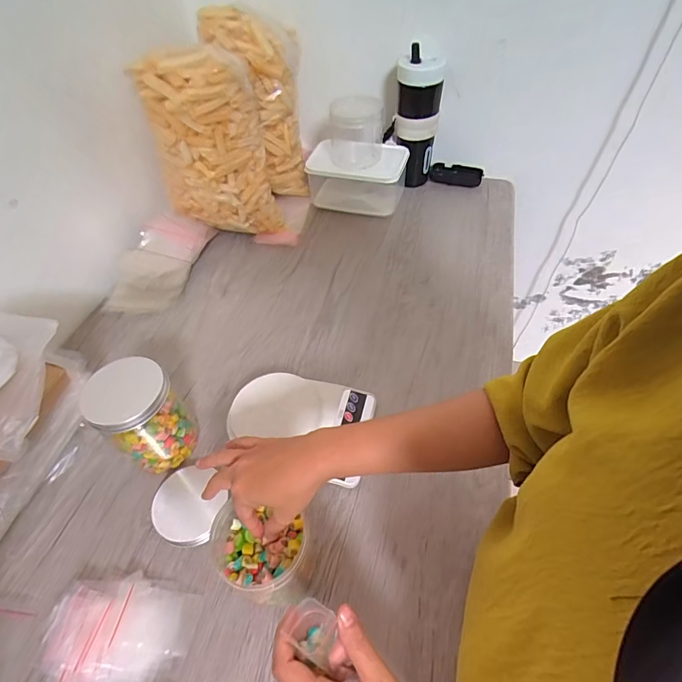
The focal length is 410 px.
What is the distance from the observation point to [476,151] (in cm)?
85.4

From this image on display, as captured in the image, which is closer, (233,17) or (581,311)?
(233,17)

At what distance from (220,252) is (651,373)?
718 mm

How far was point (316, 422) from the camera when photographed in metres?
0.53

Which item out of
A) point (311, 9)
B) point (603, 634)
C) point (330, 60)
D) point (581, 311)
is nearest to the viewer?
point (603, 634)

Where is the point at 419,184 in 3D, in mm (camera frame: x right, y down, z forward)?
(170, -341, 901)

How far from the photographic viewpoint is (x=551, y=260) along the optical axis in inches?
42.58

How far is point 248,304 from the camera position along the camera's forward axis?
0.71 meters

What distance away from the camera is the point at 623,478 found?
0.20 meters

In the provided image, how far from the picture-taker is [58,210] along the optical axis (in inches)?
26.82

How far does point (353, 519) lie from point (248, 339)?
0.32 metres

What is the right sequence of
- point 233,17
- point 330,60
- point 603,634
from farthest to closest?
point 330,60, point 233,17, point 603,634

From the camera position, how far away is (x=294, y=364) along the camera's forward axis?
0.62m

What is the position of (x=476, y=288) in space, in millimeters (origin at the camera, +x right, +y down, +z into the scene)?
(229, -89, 701)

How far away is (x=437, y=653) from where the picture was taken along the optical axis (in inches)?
15.15

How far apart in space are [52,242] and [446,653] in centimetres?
78.7

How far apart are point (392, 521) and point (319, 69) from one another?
1092 millimetres

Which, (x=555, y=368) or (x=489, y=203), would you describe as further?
(x=489, y=203)

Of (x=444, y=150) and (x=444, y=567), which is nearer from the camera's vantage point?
(x=444, y=567)

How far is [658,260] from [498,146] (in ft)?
1.85

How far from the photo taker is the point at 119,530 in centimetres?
47.9

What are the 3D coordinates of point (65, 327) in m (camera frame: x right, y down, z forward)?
(-0.467, -0.023, 0.701)

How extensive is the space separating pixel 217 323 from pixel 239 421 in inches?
8.75
